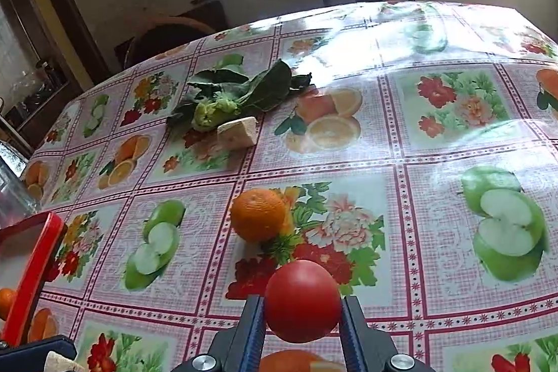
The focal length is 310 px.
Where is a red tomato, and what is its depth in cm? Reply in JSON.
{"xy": [301, 294], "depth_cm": 11.0}
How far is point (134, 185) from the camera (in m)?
0.289
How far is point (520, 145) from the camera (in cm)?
18.4
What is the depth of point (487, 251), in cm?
15.0
